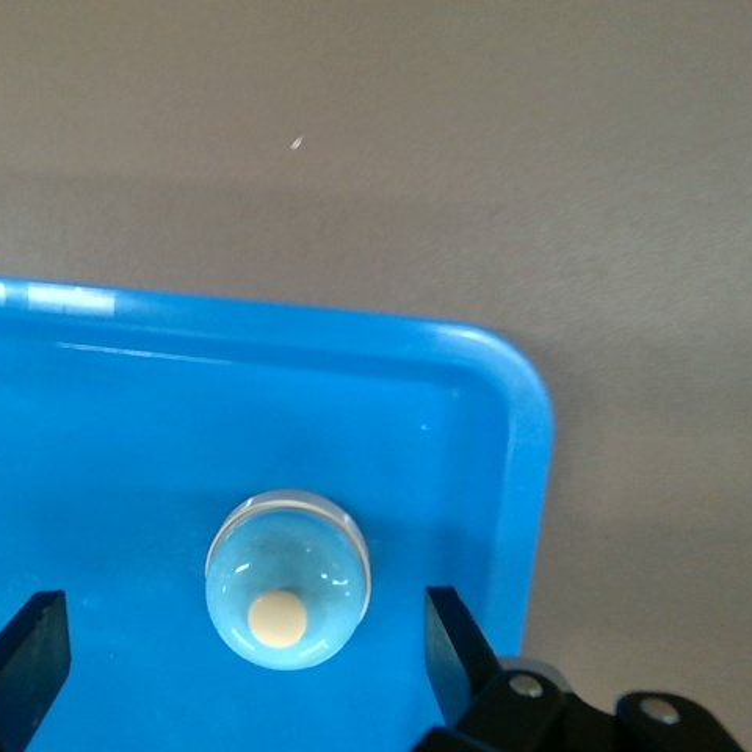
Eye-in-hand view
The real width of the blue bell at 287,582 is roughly 0.060 m.
